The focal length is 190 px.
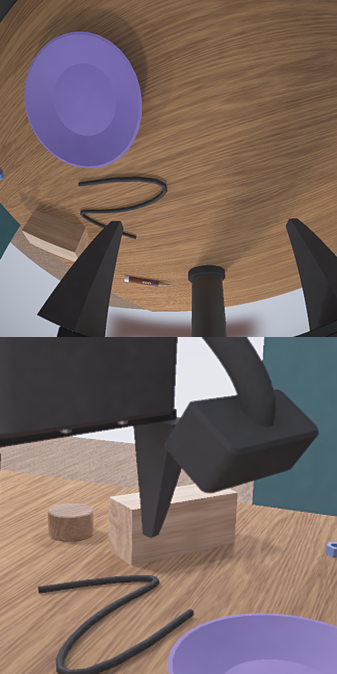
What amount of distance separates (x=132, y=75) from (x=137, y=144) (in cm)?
8.6

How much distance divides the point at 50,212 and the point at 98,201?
0.480 feet

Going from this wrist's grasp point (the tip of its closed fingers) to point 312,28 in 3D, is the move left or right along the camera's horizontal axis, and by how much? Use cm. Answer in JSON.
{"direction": "right", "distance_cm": 12.2}

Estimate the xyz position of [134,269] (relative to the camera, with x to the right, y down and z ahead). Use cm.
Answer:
(-9.2, 25.3, 41.9)

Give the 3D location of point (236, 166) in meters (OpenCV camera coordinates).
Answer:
(0.084, -0.002, 0.219)

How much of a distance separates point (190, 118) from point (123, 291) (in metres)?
0.652

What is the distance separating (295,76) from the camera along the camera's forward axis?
5.77 inches

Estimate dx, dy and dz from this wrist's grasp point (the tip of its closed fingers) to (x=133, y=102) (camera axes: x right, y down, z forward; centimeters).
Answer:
(-5.7, -9.7, 6.8)

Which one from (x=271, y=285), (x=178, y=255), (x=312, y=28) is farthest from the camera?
(x=271, y=285)

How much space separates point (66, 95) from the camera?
0.185 meters

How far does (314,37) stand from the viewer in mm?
116

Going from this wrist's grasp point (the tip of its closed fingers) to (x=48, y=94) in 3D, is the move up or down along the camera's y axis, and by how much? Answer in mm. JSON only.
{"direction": "up", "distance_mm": 121}

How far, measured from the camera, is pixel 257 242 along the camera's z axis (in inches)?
12.22

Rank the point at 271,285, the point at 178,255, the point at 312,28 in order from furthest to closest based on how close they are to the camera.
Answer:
the point at 271,285, the point at 178,255, the point at 312,28

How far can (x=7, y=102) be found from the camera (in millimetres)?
197

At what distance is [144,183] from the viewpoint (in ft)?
0.818

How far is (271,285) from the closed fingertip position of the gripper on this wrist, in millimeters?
595

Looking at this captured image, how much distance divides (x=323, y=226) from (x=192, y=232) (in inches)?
10.99

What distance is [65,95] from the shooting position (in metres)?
0.185

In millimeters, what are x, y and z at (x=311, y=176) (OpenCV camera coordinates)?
(207, 12, 213)

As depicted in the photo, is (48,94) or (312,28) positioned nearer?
(312,28)

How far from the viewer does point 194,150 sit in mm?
213

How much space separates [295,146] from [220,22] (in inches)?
6.69

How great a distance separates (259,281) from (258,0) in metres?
0.628

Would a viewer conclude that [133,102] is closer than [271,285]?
Yes

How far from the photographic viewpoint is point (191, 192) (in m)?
0.250
